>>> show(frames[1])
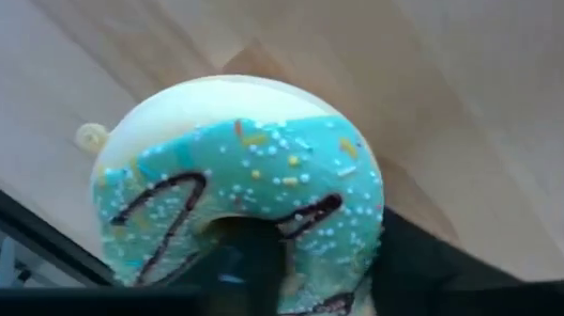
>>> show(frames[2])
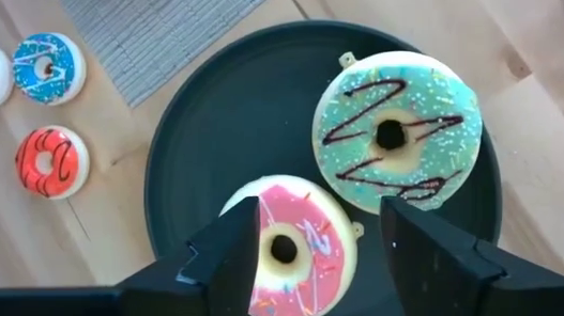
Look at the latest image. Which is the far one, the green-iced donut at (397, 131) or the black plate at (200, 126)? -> The black plate.
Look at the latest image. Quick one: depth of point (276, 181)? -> About 18.8 cm.
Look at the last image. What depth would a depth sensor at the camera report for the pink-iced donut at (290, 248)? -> About 19.1 cm.
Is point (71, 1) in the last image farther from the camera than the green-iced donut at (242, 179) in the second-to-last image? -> Yes.
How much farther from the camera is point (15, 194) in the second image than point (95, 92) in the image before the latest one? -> 15.4 cm.
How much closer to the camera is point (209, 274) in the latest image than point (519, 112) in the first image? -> 3.3 cm.
